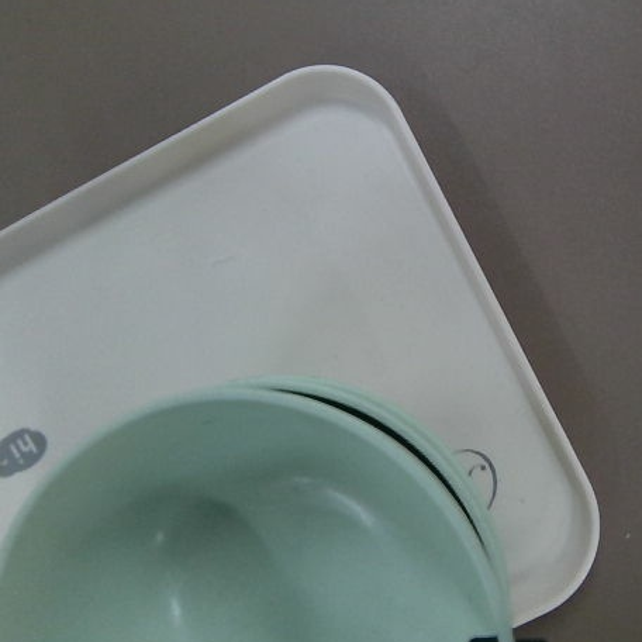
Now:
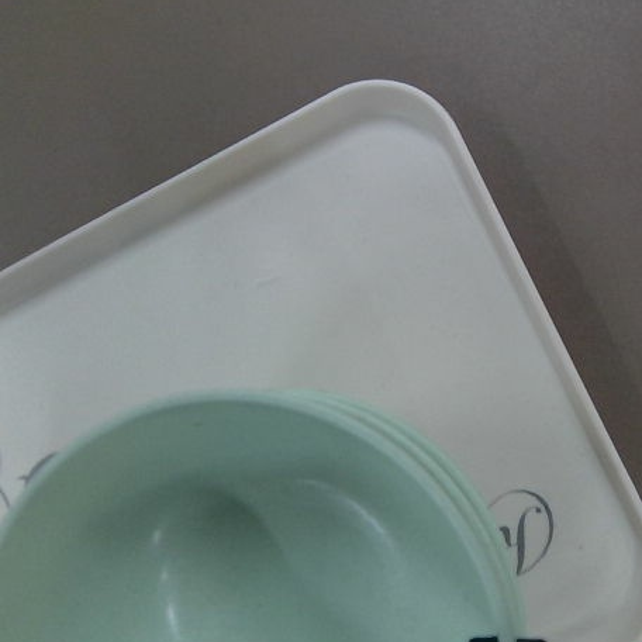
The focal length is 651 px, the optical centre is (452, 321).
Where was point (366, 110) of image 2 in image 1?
[315, 94]
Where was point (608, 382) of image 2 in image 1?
[546, 347]
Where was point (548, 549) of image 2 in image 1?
[492, 503]
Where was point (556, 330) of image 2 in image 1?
[497, 299]
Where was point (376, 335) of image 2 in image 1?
[329, 308]
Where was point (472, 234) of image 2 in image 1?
[418, 211]
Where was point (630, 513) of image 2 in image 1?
[566, 466]
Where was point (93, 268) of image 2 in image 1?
[53, 248]
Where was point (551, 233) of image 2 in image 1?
[491, 209]
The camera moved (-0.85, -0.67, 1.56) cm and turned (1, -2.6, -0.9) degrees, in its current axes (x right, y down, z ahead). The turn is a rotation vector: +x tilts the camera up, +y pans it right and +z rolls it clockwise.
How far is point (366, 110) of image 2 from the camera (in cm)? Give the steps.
Match in image 1: (315, 94)
Lens distortion: small
Corrected for the turn = (315, 94) rotated by (-1, 2.6, 0.9) degrees = (350, 107)
Disparity in x = 350 - 366 = -16 px
Pixels from centre = 350 - 452 = -102 px
Depth = (focal length · move right - pixels from centre · move ahead) / disparity = (651 · (-0.85) - (-102) · 1.56) / (-16) = (-553.35 - (-159.12)) / (-16) = -394.23 / (-16) = 24.6 cm
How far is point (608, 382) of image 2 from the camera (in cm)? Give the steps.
Match in image 1: (546, 347)
Lens distortion: small
Corrected for the turn = (546, 347) rotated by (-1, 2.6, 0.9) degrees = (576, 360)
Disparity in x = 576 - 608 = -32 px
Pixels from centre = 576 - 452 = 124 px
Depth = (focal length · move right - pixels from centre · move ahead) / disparity = (651 · (-0.85) - 124 · 1.56) / (-32) = (-553.35 - 193.44) / (-32) = -746.79 / (-32) = 23.3 cm
